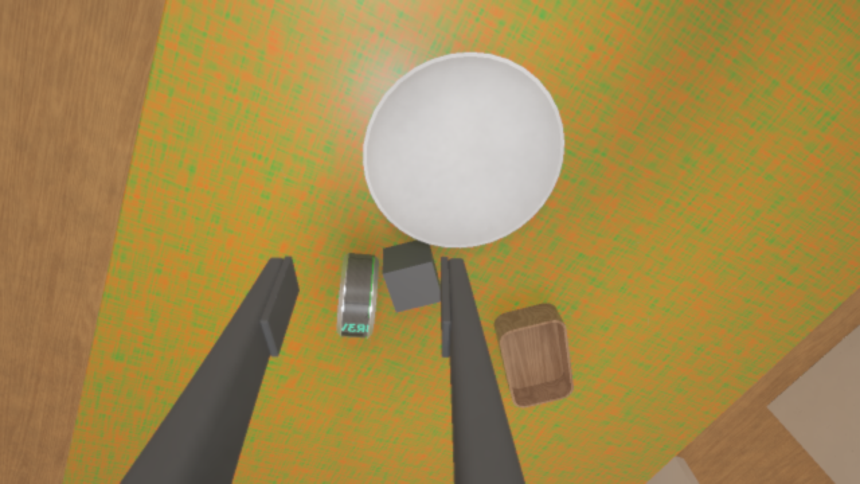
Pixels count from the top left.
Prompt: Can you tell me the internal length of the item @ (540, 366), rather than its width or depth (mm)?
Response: Approx. 127 mm.

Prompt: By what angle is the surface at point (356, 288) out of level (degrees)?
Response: Approx. 44°.

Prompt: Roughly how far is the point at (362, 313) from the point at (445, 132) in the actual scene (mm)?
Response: Approx. 188 mm.

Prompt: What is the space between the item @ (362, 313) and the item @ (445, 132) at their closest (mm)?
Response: Approx. 41 mm.

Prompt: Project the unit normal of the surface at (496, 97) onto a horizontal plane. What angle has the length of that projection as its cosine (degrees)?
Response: Approx. 61°.

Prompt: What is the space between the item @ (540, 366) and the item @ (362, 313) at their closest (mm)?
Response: Approx. 150 mm.

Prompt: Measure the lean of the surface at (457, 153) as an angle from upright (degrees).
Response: Approx. 90°.

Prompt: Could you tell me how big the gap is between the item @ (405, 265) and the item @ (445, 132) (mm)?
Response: Approx. 13 mm.

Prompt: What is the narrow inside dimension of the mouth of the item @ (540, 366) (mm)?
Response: Approx. 72 mm.

